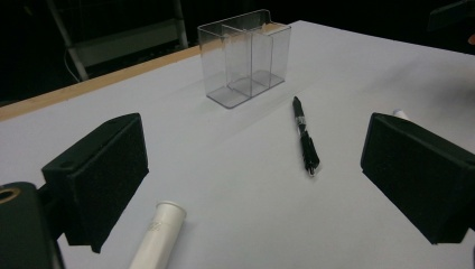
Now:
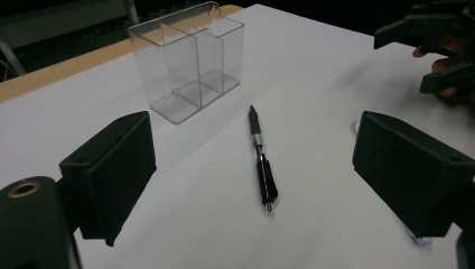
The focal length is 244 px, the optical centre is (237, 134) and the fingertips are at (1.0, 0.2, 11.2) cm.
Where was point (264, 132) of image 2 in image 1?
[306, 117]
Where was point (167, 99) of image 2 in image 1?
[222, 89]
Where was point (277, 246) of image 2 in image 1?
[318, 201]
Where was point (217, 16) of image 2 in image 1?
[267, 21]
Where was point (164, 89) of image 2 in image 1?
[220, 80]
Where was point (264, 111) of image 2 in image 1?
[307, 103]
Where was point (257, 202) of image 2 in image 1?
[300, 168]
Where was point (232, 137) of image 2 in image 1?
[277, 120]
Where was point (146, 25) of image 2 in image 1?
[211, 25]
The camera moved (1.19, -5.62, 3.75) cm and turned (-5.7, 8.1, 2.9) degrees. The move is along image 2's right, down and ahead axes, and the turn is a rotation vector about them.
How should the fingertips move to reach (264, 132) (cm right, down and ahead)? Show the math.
Match in image 1: (306, 117)
Lens distortion: small
Without the rotation = (306, 117) rotated by (5.7, -8.1, -2.9) degrees = (269, 91)
Shift in y = 91 - 132 = -41 px
Pixels from centre = 91 - 134 = -43 px
Depth = (focal length × move down - pixels from centre × move ahead) / shift = (244 × (-5.62) - (-43) × 3.75) / (-41) = (-1371.28 - (-161.25)) / (-41) = -1210.03 / (-41) = 29.5 cm
Right of the camera = (x - centre x) × depth / focal length = (264 - 237) × 29.5 / 244 = 3.3 cm
Down from the camera = (y - centre y) × depth / focal length = (132 - 134) × 29.5 / 244 = -0.2 cm
From the fingertips = (right, down, depth) - fingertips = (3.3, -0.2, 29.5) - (1.0, 0.2, 11.2) = (2.3, -0.4, 18.3) cm
Between the fingers? no
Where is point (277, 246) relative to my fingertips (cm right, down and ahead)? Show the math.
Match in image 1: (318, 201)
Lens distortion: small
Without the rotation = (318, 201) rotated by (5.7, -8.1, -2.9) degrees = (282, 171)
Shift in y = 171 - 246 = -75 px
Pixels from centre = 171 - 134 = 37 px
Depth = (focal length × move down - pixels from centre × move ahead) / shift = (244 × (-5.62) - 37 × 3.75) / (-75) = (-1371.28 - 138.75) / (-75) = -1510.03 / (-75) = 20.1 cm
Right of the camera = (x - centre x) × depth / focal length = (277 - 237) × 20.1 / 244 = 3.3 cm
Down from the camera = (y - centre y) × depth / focal length = (246 - 134) × 20.1 / 244 = 9.2 cm
From the fingertips = (right, down, depth) - fingertips = (3.3, 9.2, 20.1) - (1.0, 0.2, 11.2) = (2.3, 9.0, 8.9) cm
Between the fingers? no
